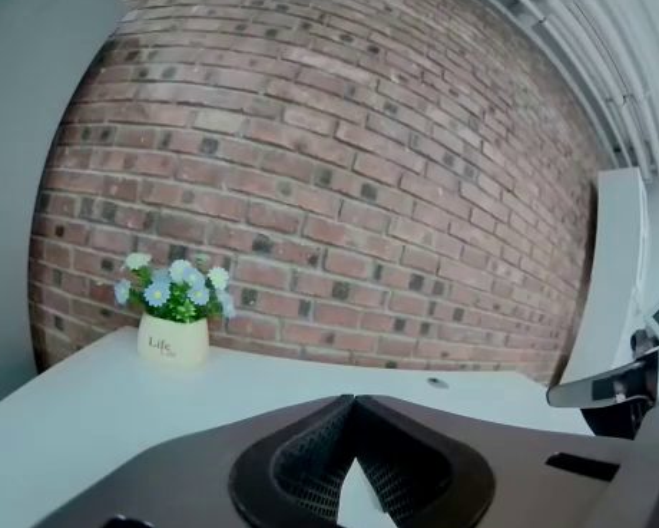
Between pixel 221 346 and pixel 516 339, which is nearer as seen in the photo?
pixel 221 346

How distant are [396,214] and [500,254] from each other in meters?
0.403

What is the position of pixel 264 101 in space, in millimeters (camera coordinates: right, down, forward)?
(-147, -362, 425)

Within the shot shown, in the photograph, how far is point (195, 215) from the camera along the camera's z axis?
16.31 inches

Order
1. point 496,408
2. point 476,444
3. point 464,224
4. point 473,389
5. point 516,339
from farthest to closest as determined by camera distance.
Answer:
1. point 516,339
2. point 464,224
3. point 473,389
4. point 496,408
5. point 476,444

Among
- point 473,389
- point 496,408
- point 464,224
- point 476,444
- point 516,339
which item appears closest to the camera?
point 476,444

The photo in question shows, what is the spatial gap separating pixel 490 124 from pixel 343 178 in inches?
22.25

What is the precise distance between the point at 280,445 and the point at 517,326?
932 mm

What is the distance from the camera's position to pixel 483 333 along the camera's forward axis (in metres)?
0.584

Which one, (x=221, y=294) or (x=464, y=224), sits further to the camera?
(x=464, y=224)

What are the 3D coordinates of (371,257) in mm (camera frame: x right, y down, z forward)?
(97, -16, 494)

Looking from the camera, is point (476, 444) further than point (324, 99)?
No

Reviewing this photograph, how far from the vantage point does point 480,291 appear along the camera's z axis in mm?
571

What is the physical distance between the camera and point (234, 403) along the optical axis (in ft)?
0.864

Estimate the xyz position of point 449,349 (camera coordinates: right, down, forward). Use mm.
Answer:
(355, 250, 558)

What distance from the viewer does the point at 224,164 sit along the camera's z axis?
0.420m

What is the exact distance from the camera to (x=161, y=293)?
0.887 feet

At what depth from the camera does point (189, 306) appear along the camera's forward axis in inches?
11.51

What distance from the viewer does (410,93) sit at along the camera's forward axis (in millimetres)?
489

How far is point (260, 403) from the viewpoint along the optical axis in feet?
0.912

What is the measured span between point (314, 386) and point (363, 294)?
23.1 cm

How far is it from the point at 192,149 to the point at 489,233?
798 millimetres

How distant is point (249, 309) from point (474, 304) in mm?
624
